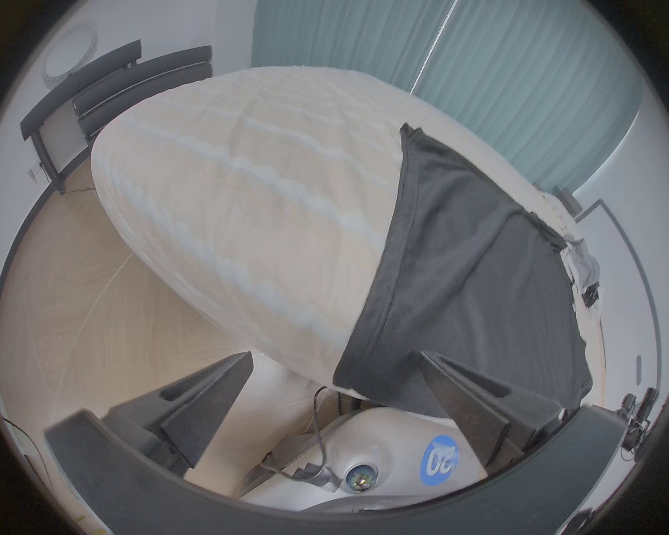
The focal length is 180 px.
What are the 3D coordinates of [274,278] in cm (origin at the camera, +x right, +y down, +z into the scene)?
(-3.7, 0.6, 11.0)

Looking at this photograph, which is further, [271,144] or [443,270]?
[271,144]

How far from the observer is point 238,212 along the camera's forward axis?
114mm

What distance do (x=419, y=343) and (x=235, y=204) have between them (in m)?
0.16

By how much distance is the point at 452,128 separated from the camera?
1.654ft

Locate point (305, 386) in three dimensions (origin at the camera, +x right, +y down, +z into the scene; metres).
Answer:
(-0.079, 0.334, 0.452)

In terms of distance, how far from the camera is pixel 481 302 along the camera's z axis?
12.9 centimetres

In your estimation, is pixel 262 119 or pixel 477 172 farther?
pixel 477 172

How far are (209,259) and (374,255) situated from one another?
11.5 cm

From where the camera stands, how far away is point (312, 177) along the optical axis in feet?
0.47

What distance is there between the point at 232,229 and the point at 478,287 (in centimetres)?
20.3

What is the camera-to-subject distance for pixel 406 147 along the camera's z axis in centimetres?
22.1

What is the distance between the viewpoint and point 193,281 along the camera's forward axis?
0.14 m

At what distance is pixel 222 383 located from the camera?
6.3 centimetres

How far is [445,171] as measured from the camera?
220 mm

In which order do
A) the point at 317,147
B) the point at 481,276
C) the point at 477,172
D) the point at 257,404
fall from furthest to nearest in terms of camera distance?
1. the point at 257,404
2. the point at 477,172
3. the point at 317,147
4. the point at 481,276

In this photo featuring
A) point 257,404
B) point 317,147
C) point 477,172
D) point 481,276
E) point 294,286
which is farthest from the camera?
point 257,404

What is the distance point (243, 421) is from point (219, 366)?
493 millimetres

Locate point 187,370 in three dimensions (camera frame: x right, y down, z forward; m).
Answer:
(-0.396, 0.279, 0.368)

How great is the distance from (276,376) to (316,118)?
0.57 meters

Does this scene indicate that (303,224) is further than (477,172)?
No

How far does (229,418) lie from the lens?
35.3cm
